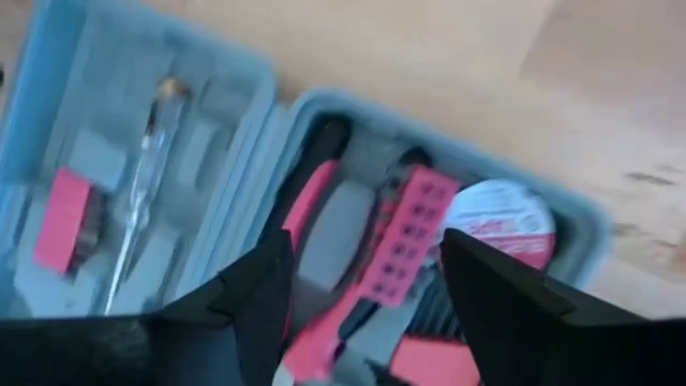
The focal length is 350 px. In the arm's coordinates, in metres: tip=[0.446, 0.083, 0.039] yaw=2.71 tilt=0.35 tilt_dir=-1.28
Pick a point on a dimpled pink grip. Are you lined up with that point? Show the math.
Dimpled pink grip: pixel (430, 191)
Going straight down, the gripper lands at: (388, 238)
Offset right in the image: about 0.015 m
Offset up in the image: about 0.018 m
Image right, in the arm's axes = (cos(yaw), sin(yaw)) = (cos(2.71), sin(2.71)) = (-0.908, 0.418)
Image up, in the arm's axes = (-sin(yaw), cos(yaw)) = (-0.418, -0.908)
Move = offset right * image right + offset up * image up = 0.015 * (-0.908, 0.418) + 0.018 * (-0.418, -0.908) = (-0.021, -0.010) m
New position = tip + move = (0.446, 0.083) + (-0.021, -0.010) = (0.425, 0.073) m
Length of the move = sqrt((-0.021)^2 + (-0.010)^2) = 0.023 m
Lined up (within 0.02 m)? 0.023 >= 0.02, so no
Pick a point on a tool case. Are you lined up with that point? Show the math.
Tool case: pixel (103, 46)
Going straight down, the gripper lands at: (388, 238)
Offset right in the image: about -0.142 m
Offset up in the image: about 0.084 m
Image right, in the arm's axes = (cos(yaw), sin(yaw)) = (cos(2.71), sin(2.71)) = (-0.908, 0.418)
Image up, in the arm's axes = (-sin(yaw), cos(yaw)) = (-0.418, -0.908)
Move = offset right * image right + offset up * image up = -0.142 * (-0.908, 0.418) + 0.084 * (-0.418, -0.908) = (0.094, -0.136) m
New position = tip + move = (0.446, 0.083) + (0.094, -0.136) = (0.540, -0.053) m
Length of the move = sqrt(0.094^2 + (-0.136)^2) = 0.165 m
Lined up (within 0.02 m)? 0.165 >= 0.02, so no
